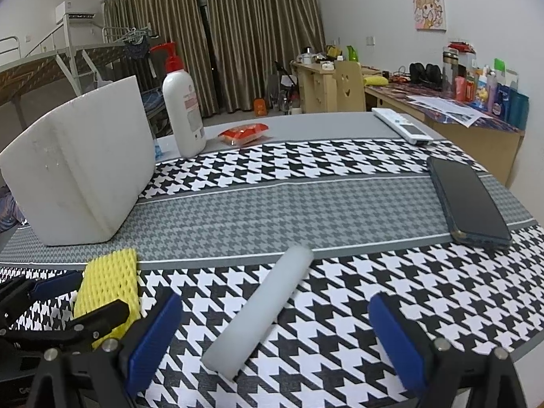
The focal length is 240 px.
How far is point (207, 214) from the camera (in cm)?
24.3
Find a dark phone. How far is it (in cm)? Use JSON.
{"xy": [468, 202], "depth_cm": 19.2}
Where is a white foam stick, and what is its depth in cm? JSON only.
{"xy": [261, 313], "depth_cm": 14.2}
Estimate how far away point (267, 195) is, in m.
0.256
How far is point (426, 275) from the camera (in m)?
0.156
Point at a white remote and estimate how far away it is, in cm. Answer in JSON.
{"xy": [403, 125], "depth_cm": 35.6}
